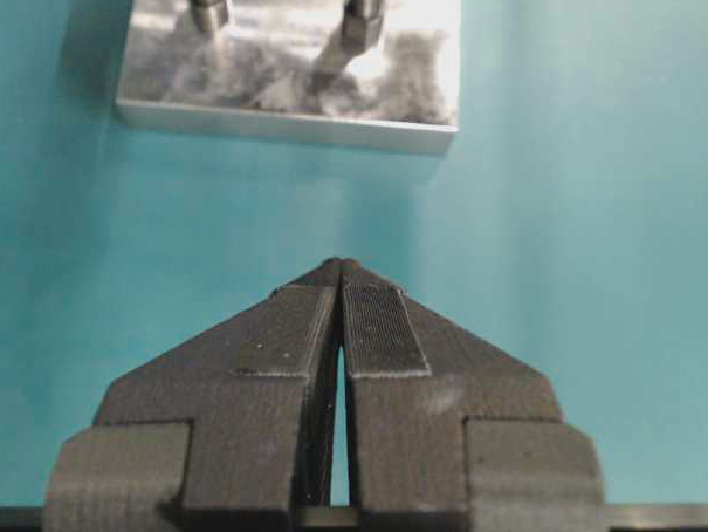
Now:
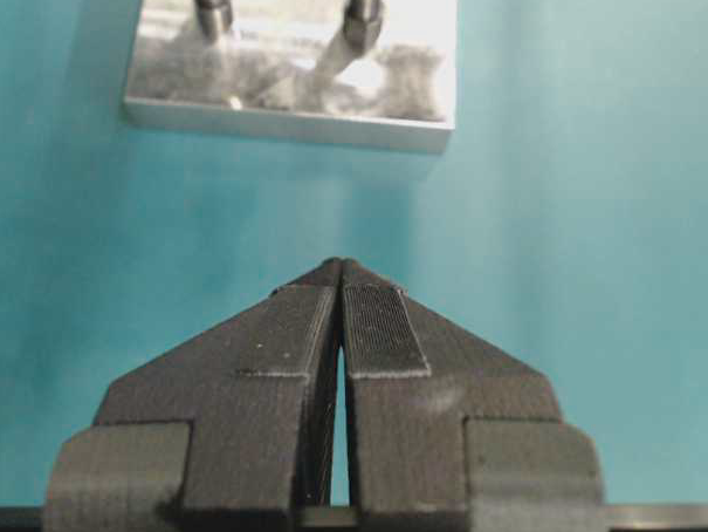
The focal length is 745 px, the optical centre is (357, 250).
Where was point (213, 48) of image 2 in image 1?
[208, 47]
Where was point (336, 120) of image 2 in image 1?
[335, 122]
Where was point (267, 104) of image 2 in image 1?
[264, 106]
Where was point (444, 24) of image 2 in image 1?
[446, 21]
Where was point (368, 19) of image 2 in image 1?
[368, 17]
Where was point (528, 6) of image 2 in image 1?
[532, 1]
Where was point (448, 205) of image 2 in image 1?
[451, 209]
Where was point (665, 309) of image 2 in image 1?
[673, 316]
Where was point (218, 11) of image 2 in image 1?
[213, 9]
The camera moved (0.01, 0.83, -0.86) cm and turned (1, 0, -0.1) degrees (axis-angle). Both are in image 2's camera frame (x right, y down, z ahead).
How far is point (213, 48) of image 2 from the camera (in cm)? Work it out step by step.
Match in image 1: (208, 47)
Lens distortion: small
Without the rotation = (208, 47) rotated by (-1, 0, 0.1) degrees = (209, 61)
Parallax in y = 61 − 48 = 13 px
Pixels from centre = 61 − 250 = -189 px
Depth = (focal length × move down − pixels from centre × move ahead) / parallax = (745 × 0.83 − (-189) × (-0.86)) / 13 = (618.35 − 162.54) / 13 = 455.81 / 13 = 35.1 cm
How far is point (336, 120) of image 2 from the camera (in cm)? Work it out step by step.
Match in image 1: (335, 122)
Lens distortion: small
Without the rotation = (335, 122) rotated by (-1, 0, 0.1) degrees = (335, 135)
Parallax in y = 135 − 120 = 15 px
Pixels from centre = 135 − 250 = -115 px
Depth = (focal length × move down − pixels from centre × move ahead) / parallax = (745 × 0.83 − (-115) × (-0.86)) / 15 = (618.35 − 98.9) / 15 = 519.45 / 15 = 34.6 cm
